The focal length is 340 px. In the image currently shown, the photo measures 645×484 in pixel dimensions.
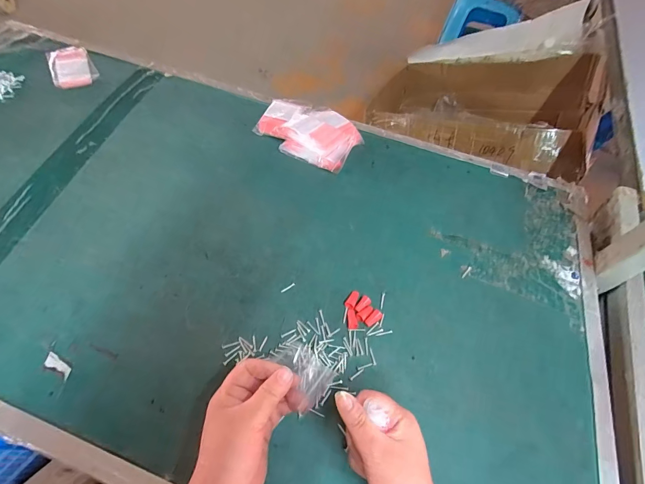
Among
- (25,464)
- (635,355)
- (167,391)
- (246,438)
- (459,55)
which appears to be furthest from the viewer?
(459,55)

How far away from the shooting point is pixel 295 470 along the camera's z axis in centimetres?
33.1

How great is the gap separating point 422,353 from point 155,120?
58.0cm

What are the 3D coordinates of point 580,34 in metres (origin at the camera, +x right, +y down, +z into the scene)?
(0.775, -0.621, 1.018)

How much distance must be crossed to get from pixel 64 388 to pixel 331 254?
33.4 cm

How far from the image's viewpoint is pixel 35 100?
0.618 m

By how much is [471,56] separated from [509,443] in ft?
4.064

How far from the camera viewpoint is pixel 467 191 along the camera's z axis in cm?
54.6

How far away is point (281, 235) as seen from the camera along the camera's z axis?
47.7 centimetres

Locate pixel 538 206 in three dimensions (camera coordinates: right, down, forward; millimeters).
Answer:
(348, -58, 546)

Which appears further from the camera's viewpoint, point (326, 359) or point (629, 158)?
point (629, 158)

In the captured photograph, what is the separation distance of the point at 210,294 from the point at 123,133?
1.165 ft

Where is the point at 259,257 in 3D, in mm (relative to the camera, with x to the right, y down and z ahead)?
(-85, 21, 459)

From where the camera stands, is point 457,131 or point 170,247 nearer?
point 170,247

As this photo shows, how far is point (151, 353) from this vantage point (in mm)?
385

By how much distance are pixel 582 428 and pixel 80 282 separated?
1.990ft

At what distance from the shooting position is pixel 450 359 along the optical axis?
397 mm

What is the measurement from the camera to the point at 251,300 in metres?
0.424

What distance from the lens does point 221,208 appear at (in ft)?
1.650

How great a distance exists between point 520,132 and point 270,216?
2.629 ft

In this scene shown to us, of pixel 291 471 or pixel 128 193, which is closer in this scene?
pixel 291 471

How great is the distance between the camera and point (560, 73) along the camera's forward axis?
1102mm

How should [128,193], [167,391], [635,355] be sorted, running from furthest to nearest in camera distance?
[128,193] > [635,355] > [167,391]
